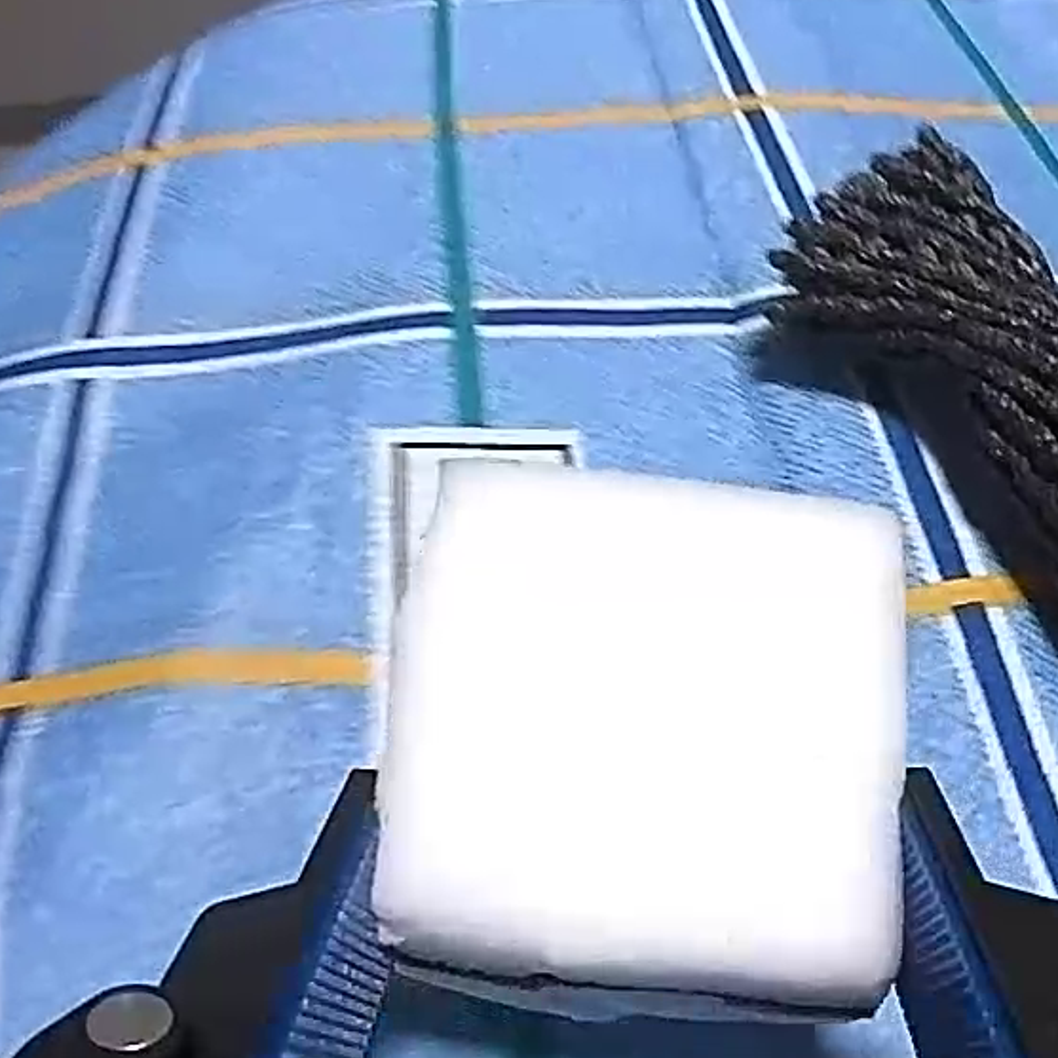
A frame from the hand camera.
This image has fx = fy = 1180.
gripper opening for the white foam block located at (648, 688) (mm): 51
